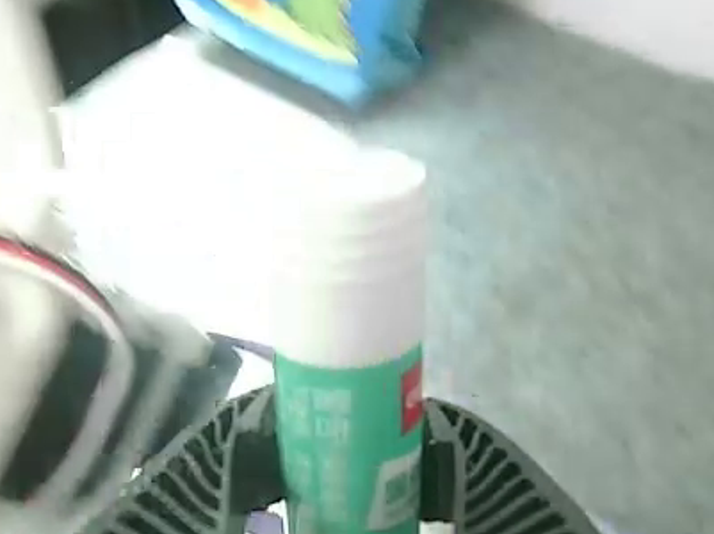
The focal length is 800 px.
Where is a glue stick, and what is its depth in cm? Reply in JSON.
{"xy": [348, 314], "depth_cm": 10.4}
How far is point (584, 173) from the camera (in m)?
0.48
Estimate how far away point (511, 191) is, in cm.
48.5
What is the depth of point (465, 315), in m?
0.43
